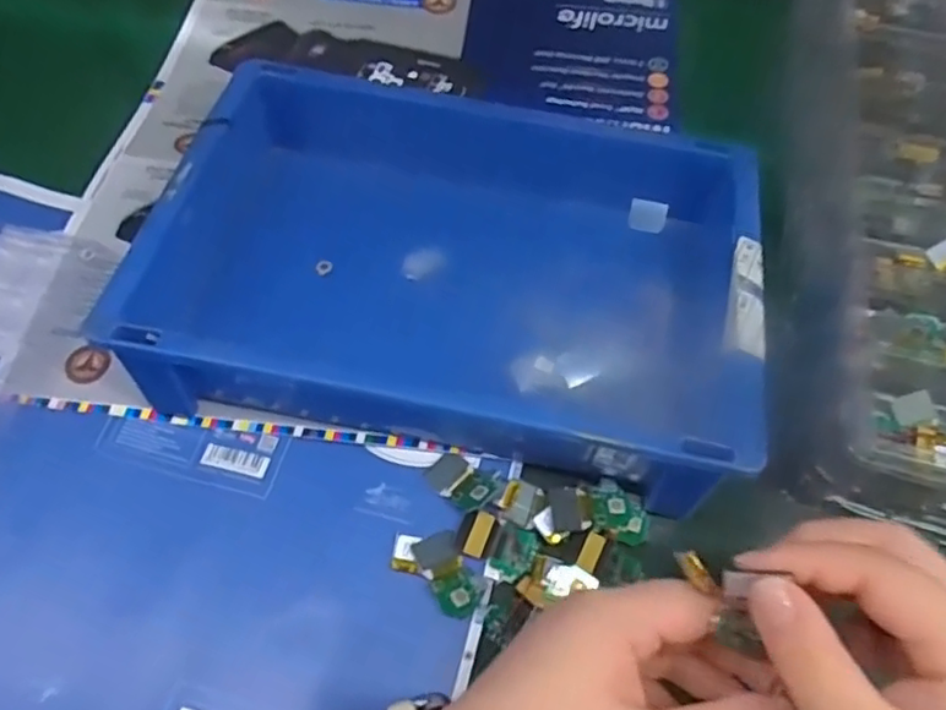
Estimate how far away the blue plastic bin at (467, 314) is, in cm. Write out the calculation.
Edge pixels: (89, 314), (766, 433)
Real span ≈ 36.6 cm
Span in pixels = √((766 − 89)² + (433 − 314)²) = 687 px
Focal length ≈ 750 px
Depth = focal length × real span ÷ span in pixels = 750 × 36.6 ÷ 687 = 40.0 cm
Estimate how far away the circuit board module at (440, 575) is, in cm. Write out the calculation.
Edge pixels: (398, 534), (479, 605)
Real span ≈ 5.0 cm
Span in pixels = √((479 − 398)² + (605 − 534)²) = 108 px
Depth = focal length × real span ÷ span in pixels = 750 × 5.0 ÷ 108 = 34.7 cm
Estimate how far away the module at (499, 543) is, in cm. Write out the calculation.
Edge pixels: (459, 530), (532, 563)
Real span ≈ 3.8 cm
Span in pixels = √((532 − 459)² + (563 − 530)²) = 80 px
Depth = focal length × real span ÷ span in pixels = 750 × 3.8 ÷ 80 = 35.6 cm
